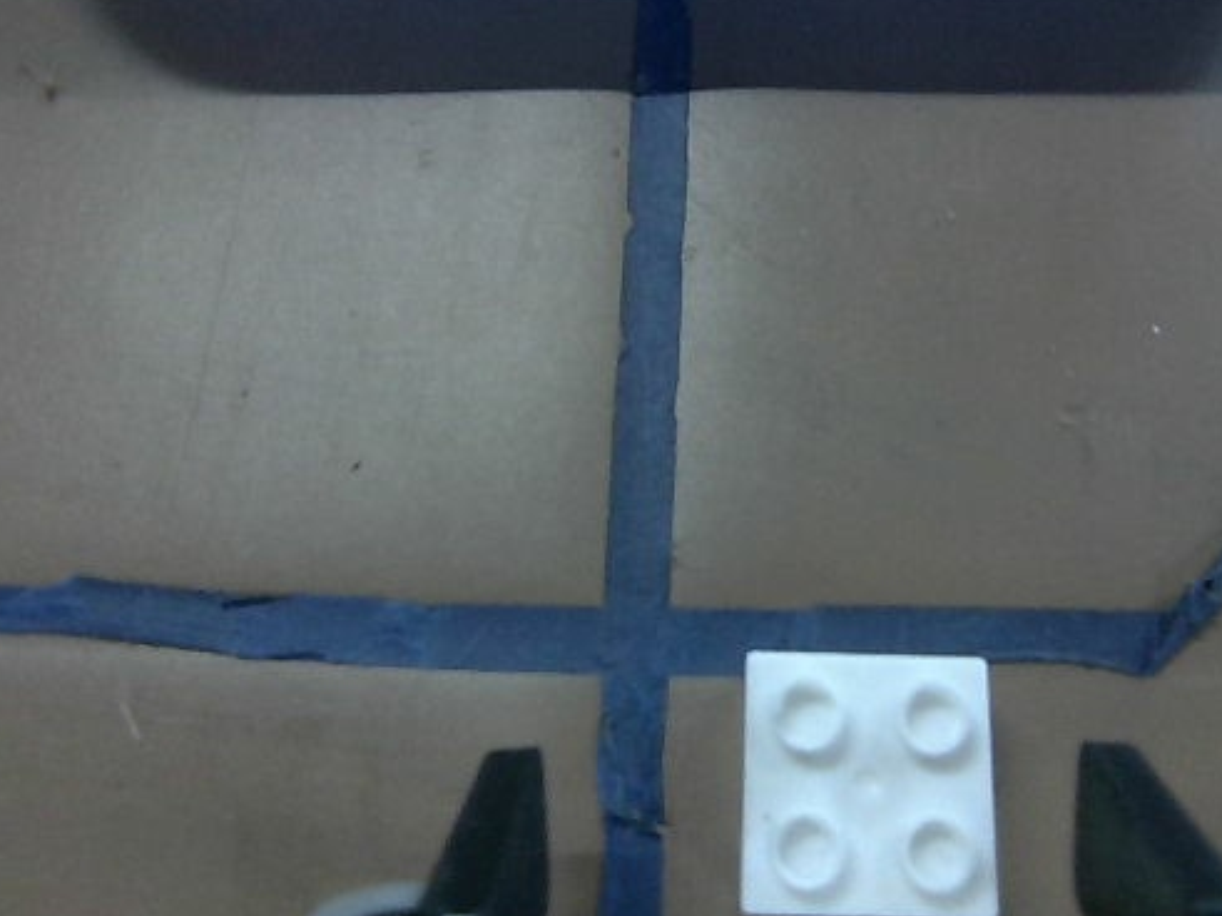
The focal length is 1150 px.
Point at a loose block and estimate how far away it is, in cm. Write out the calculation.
Pixel: (874, 785)
Endpoints: (742, 784), (993, 791)
Size in the image = sqrt((993 - 742)**2 + (791 - 784)**2) = 251 px
True size ~ 3.2 cm
Depth = focal length * true size / size in the image = 1150 * 3.2 / 251 = 14.7 cm
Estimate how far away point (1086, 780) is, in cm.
14.5
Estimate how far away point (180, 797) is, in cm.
16.7
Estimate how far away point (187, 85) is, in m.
0.208
